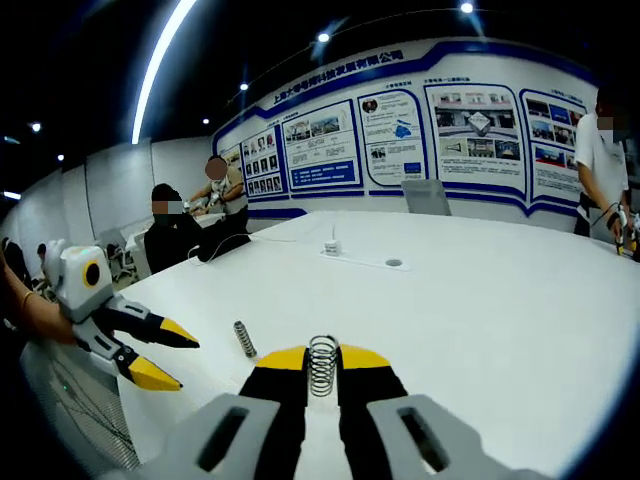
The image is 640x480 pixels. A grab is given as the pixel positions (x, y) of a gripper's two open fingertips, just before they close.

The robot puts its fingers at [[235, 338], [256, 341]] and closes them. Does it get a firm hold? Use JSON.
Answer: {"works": true}

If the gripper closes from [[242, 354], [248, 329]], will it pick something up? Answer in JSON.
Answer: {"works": true}

